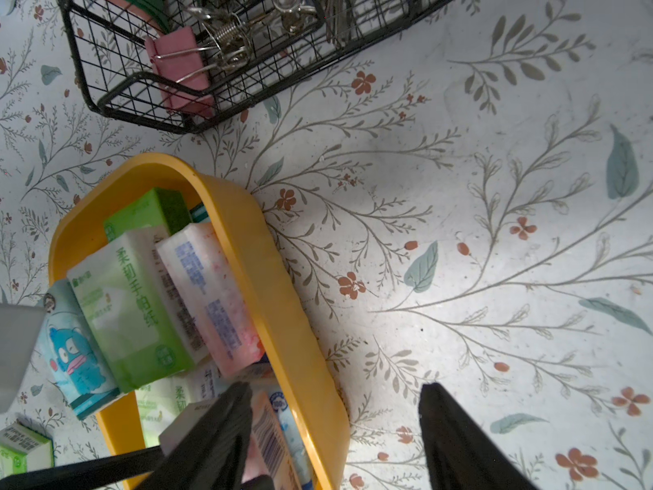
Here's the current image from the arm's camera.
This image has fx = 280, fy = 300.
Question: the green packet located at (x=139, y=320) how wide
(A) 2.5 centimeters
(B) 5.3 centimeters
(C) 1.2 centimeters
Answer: (B) 5.3 centimeters

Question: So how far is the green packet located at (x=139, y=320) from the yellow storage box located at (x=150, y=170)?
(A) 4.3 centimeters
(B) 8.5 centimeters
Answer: (B) 8.5 centimeters

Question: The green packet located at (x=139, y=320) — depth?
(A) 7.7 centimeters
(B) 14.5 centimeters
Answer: (B) 14.5 centimeters

